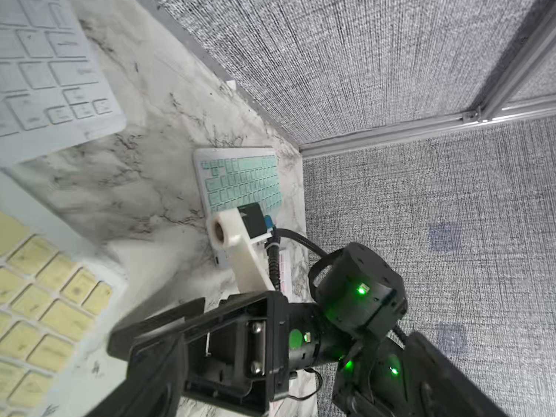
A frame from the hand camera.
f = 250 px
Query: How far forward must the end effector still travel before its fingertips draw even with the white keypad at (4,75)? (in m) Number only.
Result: 0.102
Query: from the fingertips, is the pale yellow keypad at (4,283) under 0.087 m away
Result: No.
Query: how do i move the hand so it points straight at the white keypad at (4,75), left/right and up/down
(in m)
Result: 0.171 left, 0.085 up
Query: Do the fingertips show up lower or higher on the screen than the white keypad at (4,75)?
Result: Lower.
